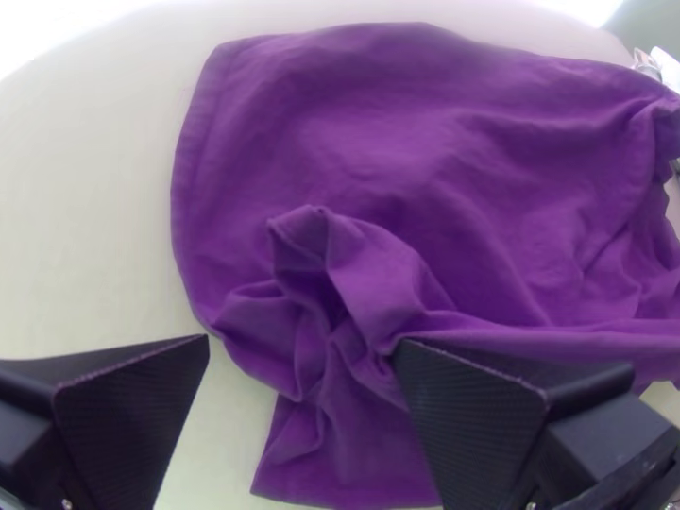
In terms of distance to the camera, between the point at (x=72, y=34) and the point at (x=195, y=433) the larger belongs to the point at (x=72, y=34).
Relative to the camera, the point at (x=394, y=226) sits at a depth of 147 mm.
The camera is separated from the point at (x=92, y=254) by 148 mm.
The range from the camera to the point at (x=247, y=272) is 143 mm.
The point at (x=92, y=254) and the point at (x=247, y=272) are 100 mm apart.
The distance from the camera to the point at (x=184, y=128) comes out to 162 mm.
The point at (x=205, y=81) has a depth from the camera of 168 mm.
